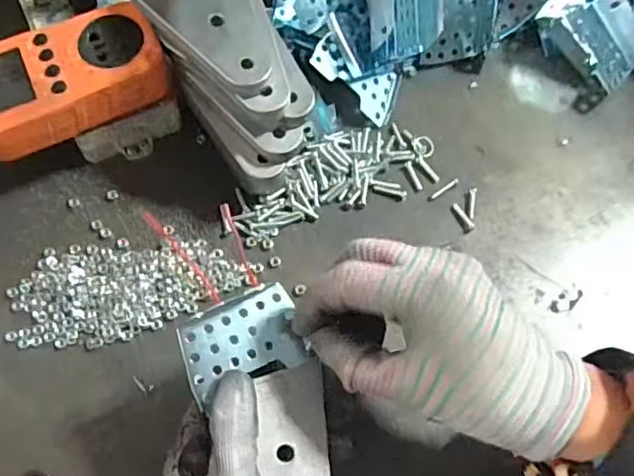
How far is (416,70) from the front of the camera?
484 millimetres

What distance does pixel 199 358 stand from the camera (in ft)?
0.947

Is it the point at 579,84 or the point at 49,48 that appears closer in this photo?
the point at 49,48

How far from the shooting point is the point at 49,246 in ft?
1.300

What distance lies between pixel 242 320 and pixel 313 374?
0.156ft

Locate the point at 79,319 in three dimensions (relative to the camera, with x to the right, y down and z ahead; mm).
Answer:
(-156, 54, 372)

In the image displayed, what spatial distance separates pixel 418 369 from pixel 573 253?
0.208m

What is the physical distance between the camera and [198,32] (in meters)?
0.365

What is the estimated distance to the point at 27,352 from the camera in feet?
1.187

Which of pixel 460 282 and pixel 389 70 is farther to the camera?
pixel 389 70

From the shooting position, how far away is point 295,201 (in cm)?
41.8

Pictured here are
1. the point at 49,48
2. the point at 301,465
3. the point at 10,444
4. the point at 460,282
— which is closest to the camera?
the point at 460,282

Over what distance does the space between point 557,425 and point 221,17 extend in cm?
29.3

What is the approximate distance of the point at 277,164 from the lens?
0.383 meters

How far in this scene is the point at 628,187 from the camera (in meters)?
0.450

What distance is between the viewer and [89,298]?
377 mm

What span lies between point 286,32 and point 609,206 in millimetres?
260

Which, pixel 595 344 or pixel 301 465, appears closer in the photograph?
pixel 301 465

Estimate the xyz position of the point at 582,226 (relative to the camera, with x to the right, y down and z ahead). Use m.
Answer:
(0.182, -0.005, 0.431)

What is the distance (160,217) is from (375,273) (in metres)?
0.202

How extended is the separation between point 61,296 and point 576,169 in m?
0.375

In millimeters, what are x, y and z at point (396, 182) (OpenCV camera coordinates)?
(55, -37, 434)

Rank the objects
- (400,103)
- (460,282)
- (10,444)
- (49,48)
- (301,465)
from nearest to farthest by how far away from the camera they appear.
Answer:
1. (460,282)
2. (301,465)
3. (10,444)
4. (49,48)
5. (400,103)
